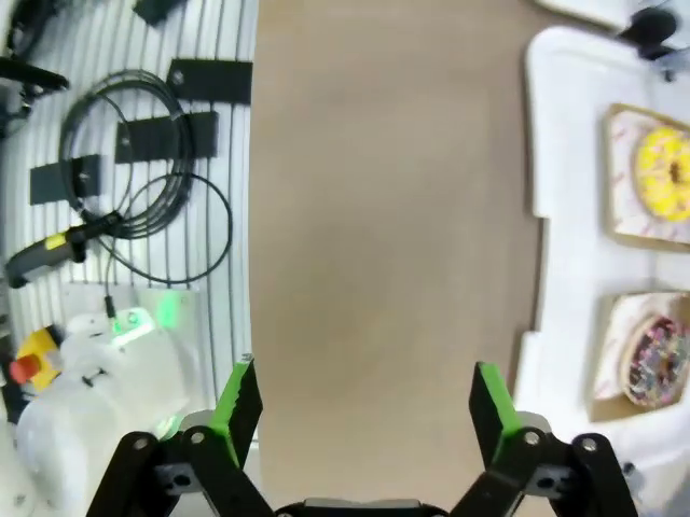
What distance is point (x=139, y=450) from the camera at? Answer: 8.5 cm.
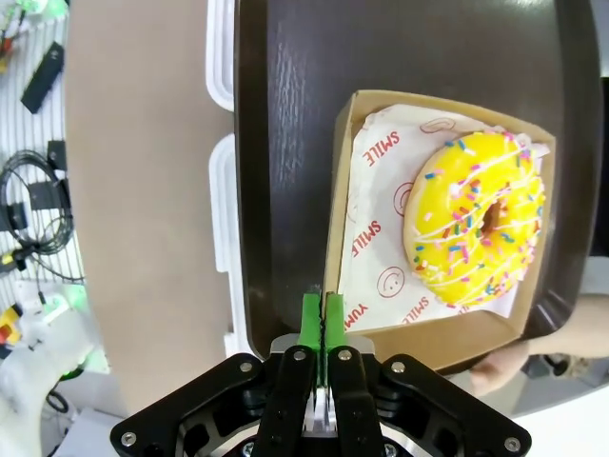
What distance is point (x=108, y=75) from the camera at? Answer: 39.6 cm.
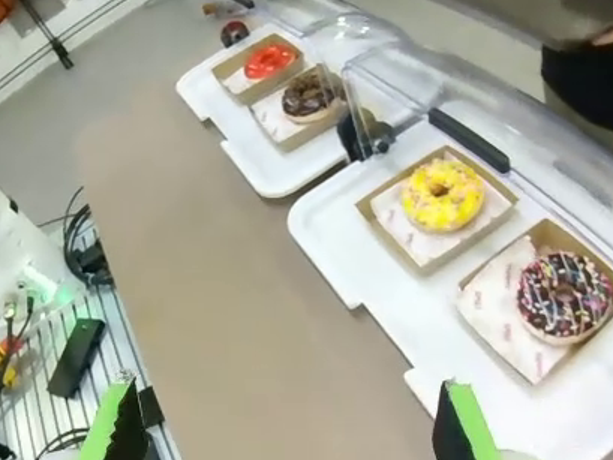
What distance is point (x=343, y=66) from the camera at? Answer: 58.1 cm.
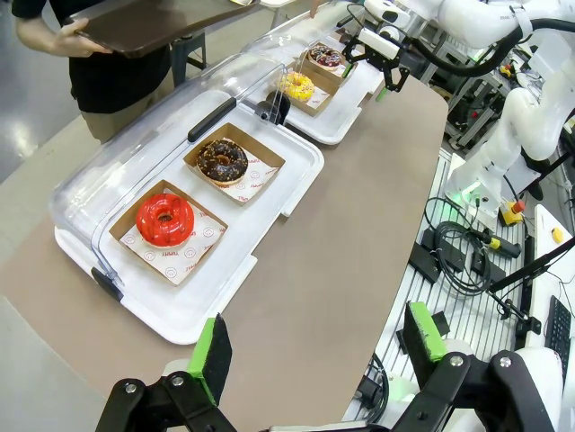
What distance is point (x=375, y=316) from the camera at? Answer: 53.4 cm.
